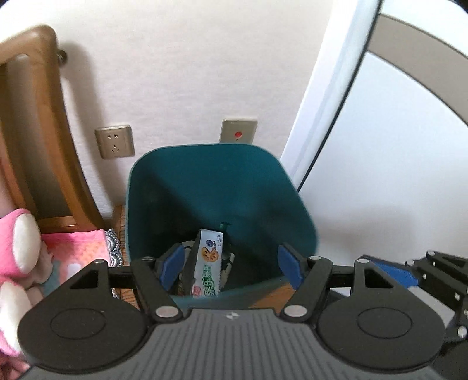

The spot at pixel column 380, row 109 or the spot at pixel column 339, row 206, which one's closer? spot at pixel column 380, row 109
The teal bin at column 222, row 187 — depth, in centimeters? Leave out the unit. 36.7
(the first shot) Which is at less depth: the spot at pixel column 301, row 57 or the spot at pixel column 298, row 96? spot at pixel column 301, row 57
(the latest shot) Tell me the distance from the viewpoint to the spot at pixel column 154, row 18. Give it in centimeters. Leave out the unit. 23.3
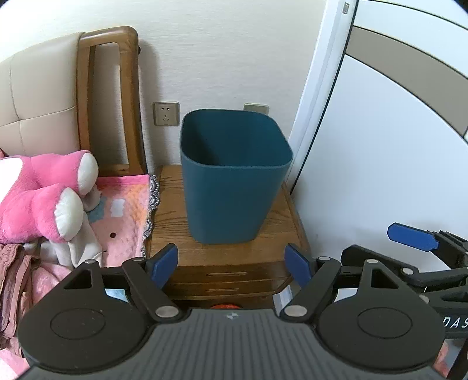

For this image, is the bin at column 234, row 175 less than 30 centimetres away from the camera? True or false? false
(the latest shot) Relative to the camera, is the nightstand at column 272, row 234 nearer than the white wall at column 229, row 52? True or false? false
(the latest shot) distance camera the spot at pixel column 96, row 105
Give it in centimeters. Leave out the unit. 48.5
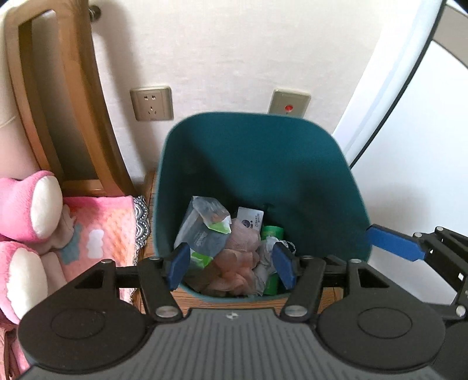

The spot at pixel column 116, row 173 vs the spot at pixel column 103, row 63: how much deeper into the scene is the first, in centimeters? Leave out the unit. 11.8
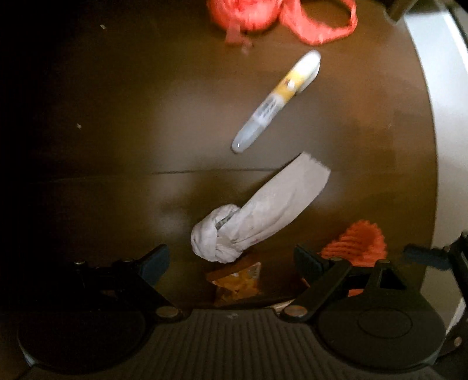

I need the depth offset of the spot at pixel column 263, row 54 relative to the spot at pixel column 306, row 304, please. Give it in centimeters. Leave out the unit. 10.6
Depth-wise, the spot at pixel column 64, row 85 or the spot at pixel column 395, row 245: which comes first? spot at pixel column 64, row 85
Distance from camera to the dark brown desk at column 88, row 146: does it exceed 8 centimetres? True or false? true
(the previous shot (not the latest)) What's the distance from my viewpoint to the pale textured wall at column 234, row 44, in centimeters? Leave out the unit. 29.0
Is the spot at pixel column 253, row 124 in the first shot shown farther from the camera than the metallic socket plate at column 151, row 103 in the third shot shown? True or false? true
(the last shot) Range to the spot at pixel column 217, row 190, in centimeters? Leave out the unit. 18.5
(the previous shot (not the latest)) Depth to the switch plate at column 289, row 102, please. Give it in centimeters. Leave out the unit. 40.9
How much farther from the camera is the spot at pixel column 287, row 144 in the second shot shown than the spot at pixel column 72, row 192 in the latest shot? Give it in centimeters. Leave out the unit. 26.6
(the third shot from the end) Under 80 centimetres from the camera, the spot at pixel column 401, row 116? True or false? true
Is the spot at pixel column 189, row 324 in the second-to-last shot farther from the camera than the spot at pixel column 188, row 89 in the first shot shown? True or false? false
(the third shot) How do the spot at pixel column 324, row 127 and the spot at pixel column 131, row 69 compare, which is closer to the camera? spot at pixel column 131, row 69
